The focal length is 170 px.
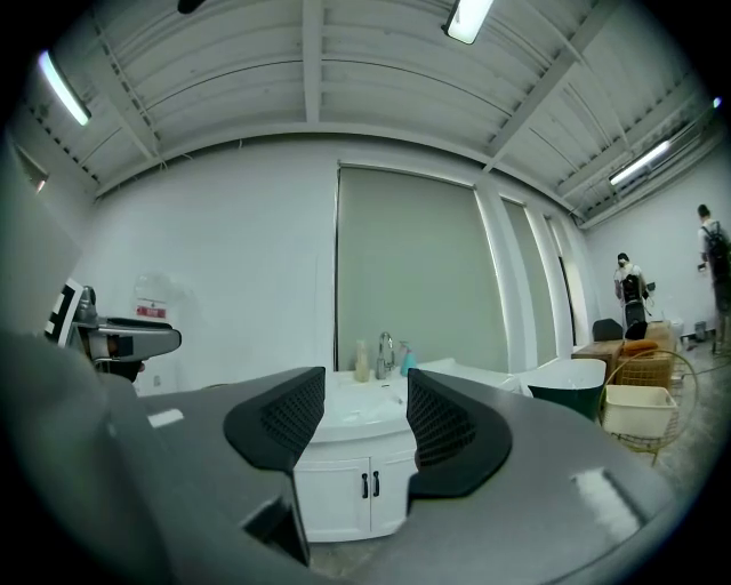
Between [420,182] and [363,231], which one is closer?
[363,231]

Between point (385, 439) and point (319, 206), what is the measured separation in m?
1.299

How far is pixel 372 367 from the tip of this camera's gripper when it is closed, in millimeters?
1029

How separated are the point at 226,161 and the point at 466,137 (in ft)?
7.865

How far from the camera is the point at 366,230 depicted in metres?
1.288

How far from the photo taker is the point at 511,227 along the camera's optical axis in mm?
1391

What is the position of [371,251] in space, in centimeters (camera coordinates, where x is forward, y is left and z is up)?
(125.0, -4.5, 24.9)

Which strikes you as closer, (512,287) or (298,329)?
(298,329)

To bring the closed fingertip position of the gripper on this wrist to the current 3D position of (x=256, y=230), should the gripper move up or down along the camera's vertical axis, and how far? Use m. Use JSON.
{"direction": "up", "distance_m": 0.423}

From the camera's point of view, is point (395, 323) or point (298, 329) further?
point (395, 323)

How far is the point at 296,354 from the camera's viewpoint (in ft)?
2.853

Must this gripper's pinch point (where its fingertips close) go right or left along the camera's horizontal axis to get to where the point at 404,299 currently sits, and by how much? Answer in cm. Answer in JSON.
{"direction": "right", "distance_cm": 28.7}

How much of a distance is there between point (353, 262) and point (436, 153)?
152.8 cm

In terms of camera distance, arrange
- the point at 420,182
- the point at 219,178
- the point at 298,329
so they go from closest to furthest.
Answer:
the point at 298,329 → the point at 219,178 → the point at 420,182

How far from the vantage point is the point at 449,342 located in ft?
3.875

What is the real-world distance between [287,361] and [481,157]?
246.5 centimetres

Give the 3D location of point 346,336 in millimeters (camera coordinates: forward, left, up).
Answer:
(1075, 122, -328)

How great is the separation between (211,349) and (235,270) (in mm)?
505

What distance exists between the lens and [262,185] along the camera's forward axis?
1103mm

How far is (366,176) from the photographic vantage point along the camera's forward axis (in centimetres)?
143.4

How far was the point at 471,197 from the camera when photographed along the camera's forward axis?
1.631 meters

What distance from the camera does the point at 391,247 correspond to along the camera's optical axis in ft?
4.222

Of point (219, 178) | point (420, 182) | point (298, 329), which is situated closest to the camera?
point (298, 329)

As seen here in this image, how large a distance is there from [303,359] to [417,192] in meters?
1.662

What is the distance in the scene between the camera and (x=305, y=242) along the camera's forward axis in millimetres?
1037

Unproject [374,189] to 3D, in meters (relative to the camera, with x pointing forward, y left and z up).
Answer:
(1.409, -0.075, 0.858)

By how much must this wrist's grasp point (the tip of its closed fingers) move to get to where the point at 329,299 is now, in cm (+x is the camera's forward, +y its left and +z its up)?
(86.7, 20.1, -3.0)
